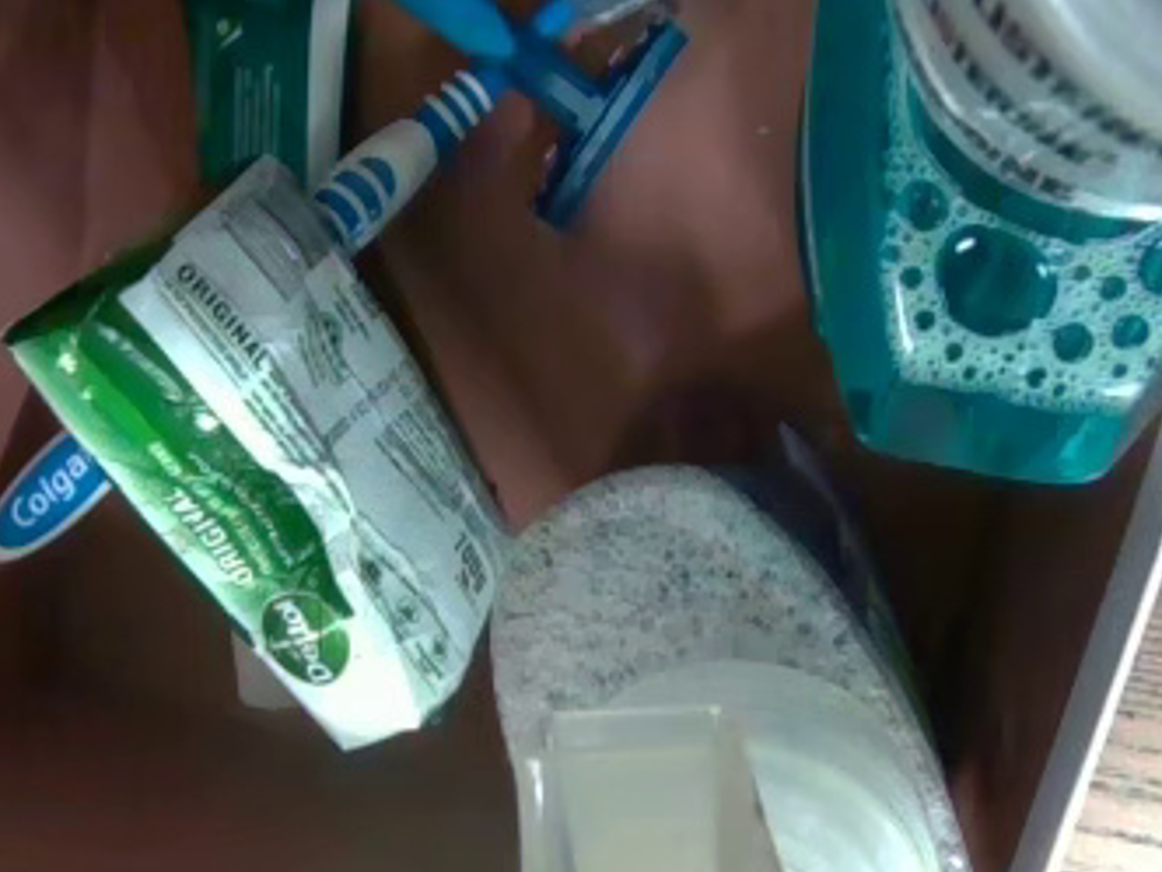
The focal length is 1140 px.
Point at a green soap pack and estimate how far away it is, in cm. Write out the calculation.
Pixel: (218, 362)
Endpoints: (143, 249), (443, 697)
Span in pixels = sqrt((443 - 143)^2 + (697 - 249)^2) = 539 px
Actual span ≈ 8.3 cm
Depth = focal length * actual span / span in pixels = 1140 * 8.3 / 539 = 17.6 cm
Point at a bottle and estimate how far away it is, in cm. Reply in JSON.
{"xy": [1142, 82], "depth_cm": 4.5}
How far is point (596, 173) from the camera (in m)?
0.21
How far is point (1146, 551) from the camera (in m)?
0.13
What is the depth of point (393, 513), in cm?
19.0
